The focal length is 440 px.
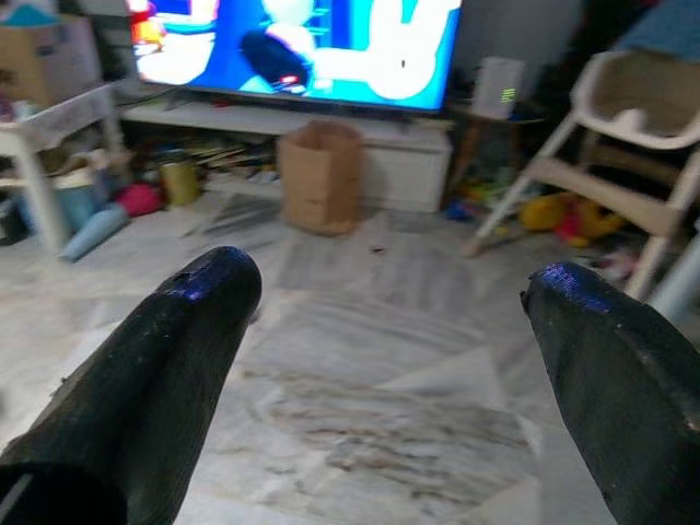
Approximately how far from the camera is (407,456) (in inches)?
35.52

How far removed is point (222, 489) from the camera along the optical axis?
83.1 centimetres

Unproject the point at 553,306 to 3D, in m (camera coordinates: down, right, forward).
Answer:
(0.010, 0.041, 0.089)

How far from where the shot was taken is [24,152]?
1.189 m

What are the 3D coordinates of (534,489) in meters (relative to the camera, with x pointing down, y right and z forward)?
(0.460, 0.368, 0.879)

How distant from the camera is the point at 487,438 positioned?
0.957 meters

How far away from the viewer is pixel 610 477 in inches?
2.88

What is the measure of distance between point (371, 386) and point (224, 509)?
0.395m

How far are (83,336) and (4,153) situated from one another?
559 mm

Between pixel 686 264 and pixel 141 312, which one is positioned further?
pixel 686 264

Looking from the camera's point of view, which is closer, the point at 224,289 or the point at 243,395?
the point at 224,289

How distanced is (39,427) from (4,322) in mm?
1344

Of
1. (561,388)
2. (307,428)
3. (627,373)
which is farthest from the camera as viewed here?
(307,428)

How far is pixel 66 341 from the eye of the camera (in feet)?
3.514

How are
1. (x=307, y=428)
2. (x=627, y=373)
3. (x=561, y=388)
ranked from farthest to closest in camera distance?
(x=307, y=428)
(x=561, y=388)
(x=627, y=373)

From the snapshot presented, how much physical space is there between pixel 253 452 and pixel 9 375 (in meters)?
0.585

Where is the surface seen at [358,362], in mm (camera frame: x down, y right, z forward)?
(255, 19, 1089)

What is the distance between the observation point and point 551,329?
0.090 m

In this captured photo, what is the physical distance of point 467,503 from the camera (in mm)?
845

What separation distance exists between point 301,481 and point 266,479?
0.222 ft

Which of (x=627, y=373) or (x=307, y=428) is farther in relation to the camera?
(x=307, y=428)

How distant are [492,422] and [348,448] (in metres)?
0.335

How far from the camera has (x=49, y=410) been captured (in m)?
0.061
